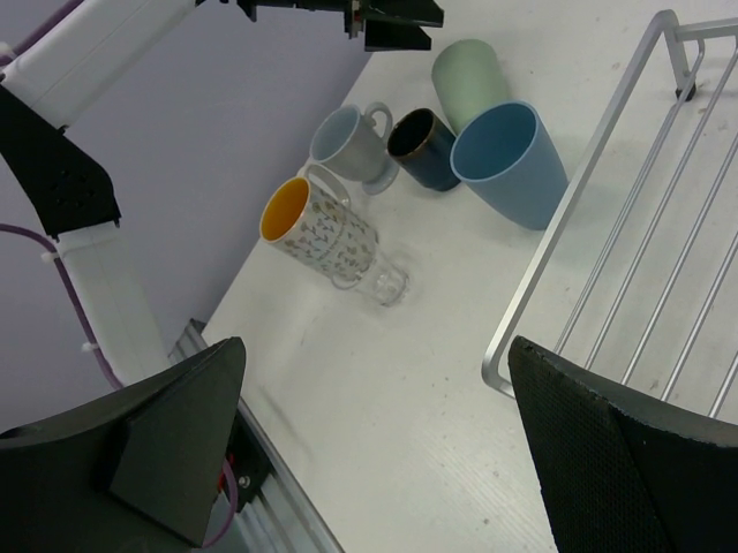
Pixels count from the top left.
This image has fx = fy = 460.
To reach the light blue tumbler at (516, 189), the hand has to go right.
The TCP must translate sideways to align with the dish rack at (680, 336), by 8 inches to the right.
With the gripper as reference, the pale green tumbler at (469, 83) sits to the right.
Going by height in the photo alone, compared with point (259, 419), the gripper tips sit higher.
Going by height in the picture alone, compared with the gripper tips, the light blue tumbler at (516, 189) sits higher.
